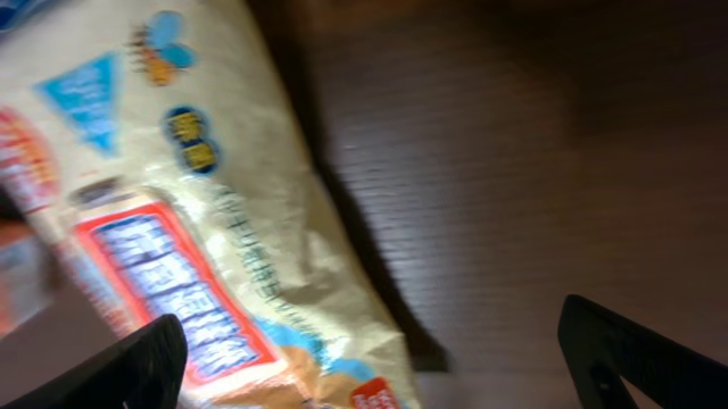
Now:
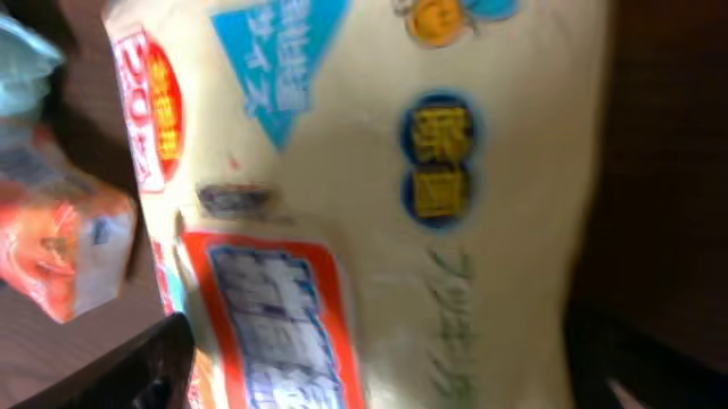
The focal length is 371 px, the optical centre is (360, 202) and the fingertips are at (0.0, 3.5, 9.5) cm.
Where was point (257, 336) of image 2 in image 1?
[145, 279]
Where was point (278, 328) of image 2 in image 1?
[156, 266]
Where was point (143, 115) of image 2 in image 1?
[10, 158]
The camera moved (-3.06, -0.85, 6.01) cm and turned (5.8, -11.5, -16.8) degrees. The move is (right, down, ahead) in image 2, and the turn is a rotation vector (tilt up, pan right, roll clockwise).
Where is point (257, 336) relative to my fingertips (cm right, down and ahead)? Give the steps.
Same point in image 1: (145, 279)
Lens distortion: small
With the camera's turn undone = (145, 279) rotated by (-5.8, 11.5, 16.8) degrees = (215, 259)
Disparity in y = 259 - 336 = -77 px
Pixels from centre = 259 - 202 = 57 px
Depth = (focal length * move down - pixels from centre * move ahead) / disparity = (371 * (-0.85) - 57 * 6.01) / (-77) = (-315.35 - 342.57) / (-77) = -657.92 / (-77) = 8.5 cm
Right of the camera = (x - centre x) * depth / focal length = (257 - 360) * 8.5 / 371 = -2.4 cm
Down from the camera = (y - centre y) * depth / focal length = (336 - 202) * 8.5 / 371 = 3.1 cm
Offset = (right, down, depth) - fingertips = (-2.4, 3.1, 8.5) - (0.0, 3.5, 9.5) = (-2.4, -0.4, -1.0) cm
Is that point where the fingertips would close? maybe
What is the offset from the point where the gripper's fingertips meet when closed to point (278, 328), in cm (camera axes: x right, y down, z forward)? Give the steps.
Same point in image 1: (156, 266)
Lens distortion: small
With the camera's turn undone = (156, 266) rotated by (-5.8, 11.5, 16.8) degrees = (228, 250)
Disparity in y = 250 - 328 = -78 px
Pixels from centre = 250 - 202 = 48 px
Depth = (focal length * move down - pixels from centre * move ahead) / disparity = (371 * (-0.85) - 48 * 6.01) / (-78) = (-315.35 - 288.48) / (-78) = -603.83 / (-78) = 7.7 cm
Right of the camera = (x - centre x) * depth / focal length = (278 - 360) * 7.7 / 371 = -1.7 cm
Down from the camera = (y - centre y) * depth / focal length = (328 - 202) * 7.7 / 371 = 2.6 cm
Offset = (right, down, depth) - fingertips = (-1.7, 2.6, 7.7) - (0.0, 3.5, 9.5) = (-1.7, -0.9, -1.8) cm
Is that point where the fingertips would close? maybe
